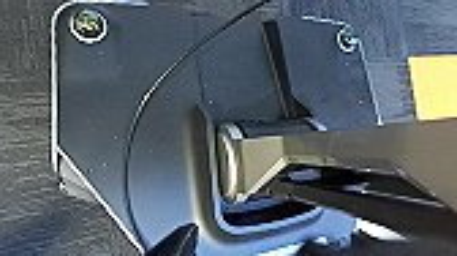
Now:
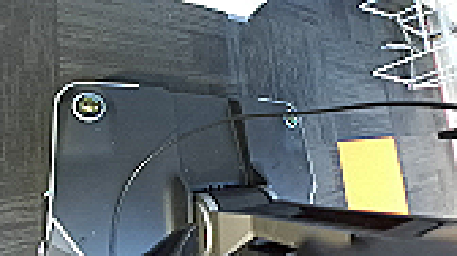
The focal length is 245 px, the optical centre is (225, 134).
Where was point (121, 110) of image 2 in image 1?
[126, 30]
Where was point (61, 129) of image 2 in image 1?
[60, 51]
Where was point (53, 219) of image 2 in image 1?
[58, 150]
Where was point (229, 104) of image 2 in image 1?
[265, 30]
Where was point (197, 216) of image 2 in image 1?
[219, 147]
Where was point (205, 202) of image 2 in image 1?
[227, 132]
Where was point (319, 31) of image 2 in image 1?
out of view
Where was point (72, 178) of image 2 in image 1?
[75, 106]
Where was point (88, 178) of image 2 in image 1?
[93, 106]
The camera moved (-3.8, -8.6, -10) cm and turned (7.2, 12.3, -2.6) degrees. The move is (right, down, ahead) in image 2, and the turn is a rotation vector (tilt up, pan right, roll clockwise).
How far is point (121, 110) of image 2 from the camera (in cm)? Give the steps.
Match in image 1: (126, 30)
Lens distortion: small
Without the rotation = (126, 30) rotated by (-7.2, -12.3, 2.6) degrees = (69, 49)
Disparity in y = 49 − 110 = -61 px
Pixels from centre = 49 − 134 = -85 px
Depth = (focal length × move down − pixels from centre × move ahead) / disparity = (245 × (-8.6) − (-85) × (-10)) / (-61) = (-2107 − 850) / (-61) = -2957 / (-61) = 48.5 cm
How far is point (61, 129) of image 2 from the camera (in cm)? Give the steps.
Match in image 1: (60, 51)
Lens distortion: small
Without the rotation = (60, 51) rotated by (-7.2, -12.3, 2.6) degrees = (-17, 62)
Disparity in x = -17 − 61 = -78 px
Pixels from centre = -17 − 225 = -242 px
Depth = (focal length × move right − pixels from centre × move ahead) / disparity = (245 × (-3.8) − (-242) × (-10)) / (-78) = (-931 − 2420) / (-78) = -3351 / (-78) = 43.0 cm
